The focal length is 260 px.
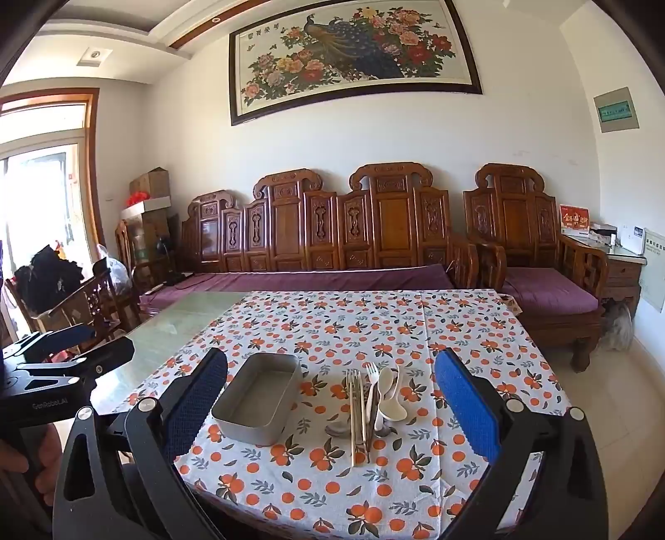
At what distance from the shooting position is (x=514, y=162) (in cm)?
120.3

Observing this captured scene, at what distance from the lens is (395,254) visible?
149.7 cm

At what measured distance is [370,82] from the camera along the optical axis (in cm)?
127.0

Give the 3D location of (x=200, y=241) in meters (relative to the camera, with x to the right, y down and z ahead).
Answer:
(-1.084, -0.319, 1.917)

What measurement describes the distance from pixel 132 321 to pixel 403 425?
6.680 feet

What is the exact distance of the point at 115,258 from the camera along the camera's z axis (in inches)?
65.49

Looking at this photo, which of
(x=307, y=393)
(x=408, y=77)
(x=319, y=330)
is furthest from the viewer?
(x=408, y=77)

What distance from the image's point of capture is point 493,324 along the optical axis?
61.2 cm

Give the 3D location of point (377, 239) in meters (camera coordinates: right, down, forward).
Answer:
(0.278, -0.247, 1.521)

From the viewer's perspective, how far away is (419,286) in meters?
1.165

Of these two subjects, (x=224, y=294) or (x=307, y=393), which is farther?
(x=224, y=294)

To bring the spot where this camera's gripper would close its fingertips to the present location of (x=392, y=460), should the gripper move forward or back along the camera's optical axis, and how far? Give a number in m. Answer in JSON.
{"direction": "forward", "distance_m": 0.182}

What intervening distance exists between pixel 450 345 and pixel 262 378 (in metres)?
0.451

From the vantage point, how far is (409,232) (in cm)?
146.1

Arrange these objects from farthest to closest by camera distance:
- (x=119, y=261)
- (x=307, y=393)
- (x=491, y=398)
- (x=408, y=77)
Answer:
(x=119, y=261), (x=408, y=77), (x=307, y=393), (x=491, y=398)

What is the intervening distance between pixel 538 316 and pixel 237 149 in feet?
6.979

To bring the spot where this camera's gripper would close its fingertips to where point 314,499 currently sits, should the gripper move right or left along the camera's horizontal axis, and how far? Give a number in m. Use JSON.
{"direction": "left", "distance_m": 0.024}

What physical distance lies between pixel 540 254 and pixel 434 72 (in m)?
1.337

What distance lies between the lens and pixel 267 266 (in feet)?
5.744

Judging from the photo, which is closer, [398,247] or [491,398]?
[491,398]

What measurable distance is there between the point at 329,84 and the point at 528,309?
171.8 cm

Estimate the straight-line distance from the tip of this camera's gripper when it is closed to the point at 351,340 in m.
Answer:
0.536

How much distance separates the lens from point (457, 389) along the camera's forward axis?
0.291 ft

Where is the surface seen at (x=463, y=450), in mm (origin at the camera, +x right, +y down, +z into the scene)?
(207, 266, 297)

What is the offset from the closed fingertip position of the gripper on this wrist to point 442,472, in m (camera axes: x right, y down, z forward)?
(0.162, 0.244, 0.140)

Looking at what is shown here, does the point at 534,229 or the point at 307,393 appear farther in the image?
the point at 534,229

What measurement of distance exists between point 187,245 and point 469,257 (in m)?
2.090
